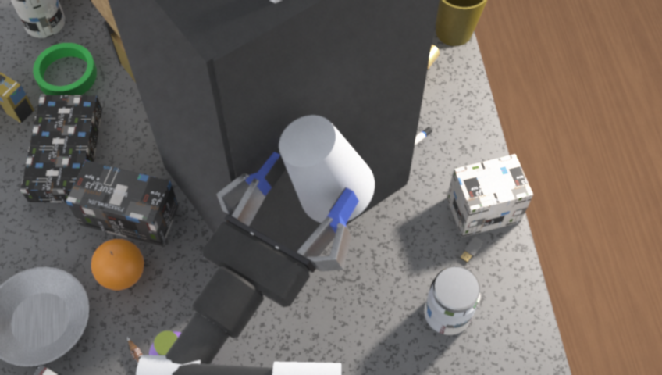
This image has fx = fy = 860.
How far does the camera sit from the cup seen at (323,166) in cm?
85.3
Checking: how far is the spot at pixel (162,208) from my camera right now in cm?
119.9
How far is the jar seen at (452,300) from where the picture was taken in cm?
109.8
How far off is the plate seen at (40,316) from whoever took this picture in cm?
118.5
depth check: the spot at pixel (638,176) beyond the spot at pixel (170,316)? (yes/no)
yes
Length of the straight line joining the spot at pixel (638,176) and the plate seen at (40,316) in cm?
173.5
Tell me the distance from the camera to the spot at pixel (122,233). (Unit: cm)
123.8
